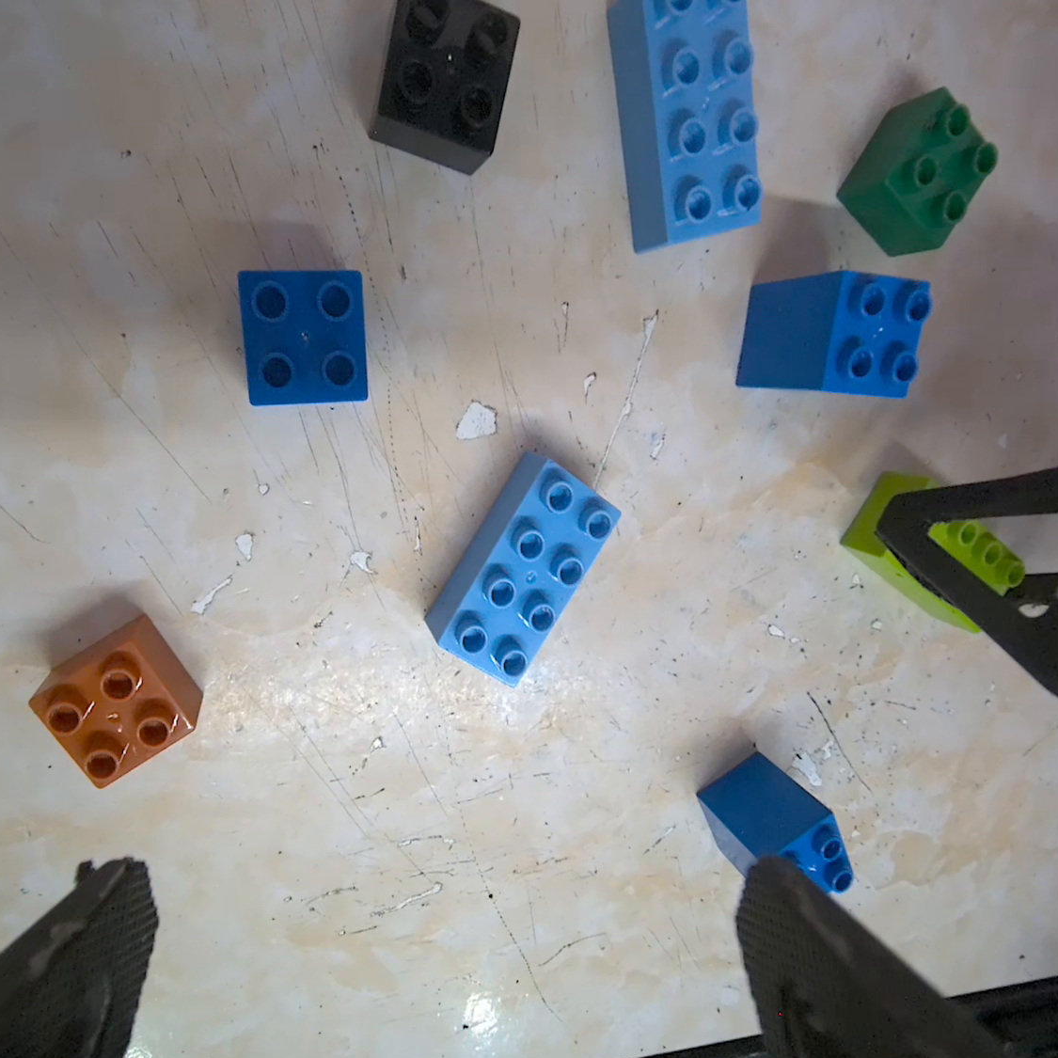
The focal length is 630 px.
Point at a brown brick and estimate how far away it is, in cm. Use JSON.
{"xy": [116, 698], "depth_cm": 16.9}
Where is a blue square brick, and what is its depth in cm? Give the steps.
Pixel: (301, 337)
Edge pixels: (243, 340), (364, 333)
Size in the image = √((364 − 243)² + (340 − 333)²) = 121 px
Actual size ≈ 3.1 cm
Depth = focal length × actual size / size in the image = 630 × 3.1 / 121 = 16.1 cm
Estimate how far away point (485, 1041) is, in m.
0.260
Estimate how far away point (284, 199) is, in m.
0.172
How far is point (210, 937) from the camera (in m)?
0.219
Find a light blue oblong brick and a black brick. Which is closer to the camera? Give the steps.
Light blue oblong brick: at (525, 567), depth ≈ 19.4 cm
Black brick: at (448, 85), depth ≈ 15.8 cm
Compare the depths: 15.8 < 19.4
Closer to the camera: black brick
